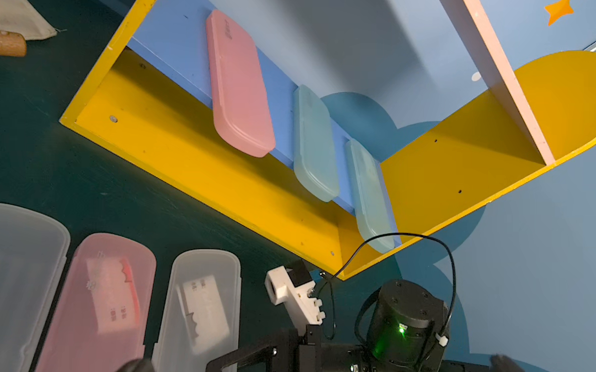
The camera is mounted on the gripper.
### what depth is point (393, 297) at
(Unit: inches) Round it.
Depth: 13 inches.

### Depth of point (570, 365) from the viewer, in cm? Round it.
Somewhere near 64 centimetres.

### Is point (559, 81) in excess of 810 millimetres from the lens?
nope

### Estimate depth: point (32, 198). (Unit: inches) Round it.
Point (32, 198) sits about 13 inches away.

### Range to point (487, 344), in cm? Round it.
76 centimetres, roughly.

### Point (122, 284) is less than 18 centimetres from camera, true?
nope

